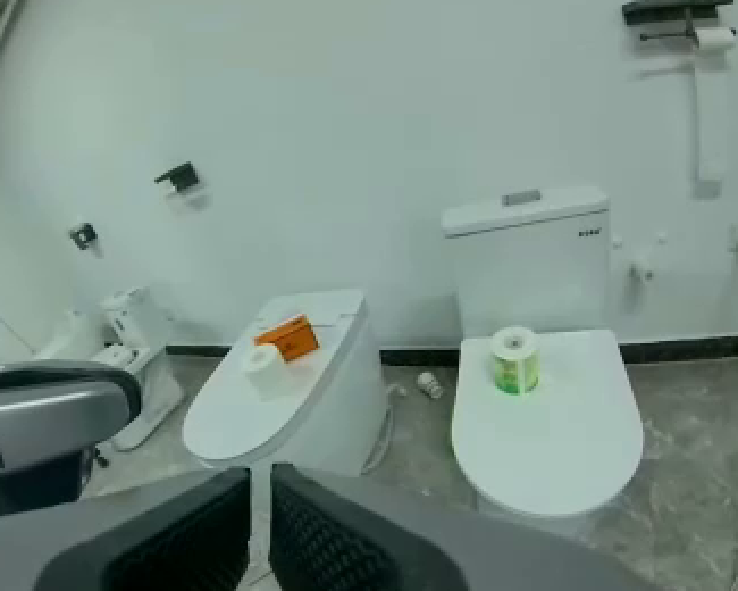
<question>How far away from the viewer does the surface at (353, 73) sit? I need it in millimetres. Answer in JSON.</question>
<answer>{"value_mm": 984}</answer>
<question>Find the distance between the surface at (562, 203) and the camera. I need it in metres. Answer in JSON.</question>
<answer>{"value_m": 0.724}</answer>
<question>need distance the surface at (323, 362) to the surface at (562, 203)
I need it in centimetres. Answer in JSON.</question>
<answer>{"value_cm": 66.6}</answer>
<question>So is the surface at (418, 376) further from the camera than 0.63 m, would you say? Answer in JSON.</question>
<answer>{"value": true}</answer>
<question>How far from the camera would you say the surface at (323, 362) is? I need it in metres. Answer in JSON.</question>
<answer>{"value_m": 0.889}</answer>
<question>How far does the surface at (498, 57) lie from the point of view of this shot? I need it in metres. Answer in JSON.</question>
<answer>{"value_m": 0.867}</answer>
